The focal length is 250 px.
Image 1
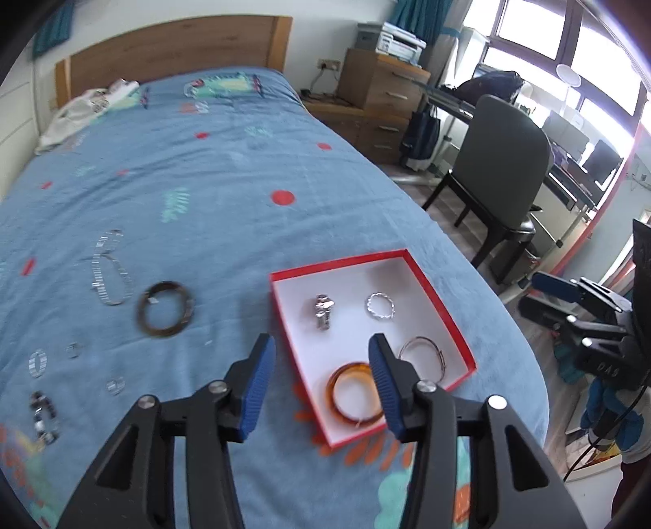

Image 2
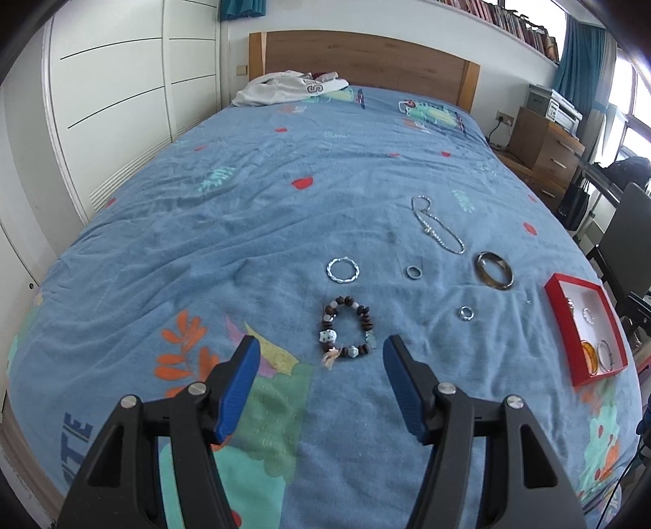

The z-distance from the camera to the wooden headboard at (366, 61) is 115.8 centimeters.
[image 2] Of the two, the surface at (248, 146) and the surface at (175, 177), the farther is the surface at (248, 146).
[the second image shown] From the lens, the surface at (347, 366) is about 23.4 centimeters away.
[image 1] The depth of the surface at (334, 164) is 58.1 centimeters.
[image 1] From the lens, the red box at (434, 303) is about 32.1 centimeters away.
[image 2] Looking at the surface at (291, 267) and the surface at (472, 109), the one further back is the surface at (472, 109).
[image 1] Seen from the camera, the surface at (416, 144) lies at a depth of 140.6 centimeters.
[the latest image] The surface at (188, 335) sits 24.0 centimeters from the camera.
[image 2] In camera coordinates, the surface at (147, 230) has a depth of 35.5 centimeters.
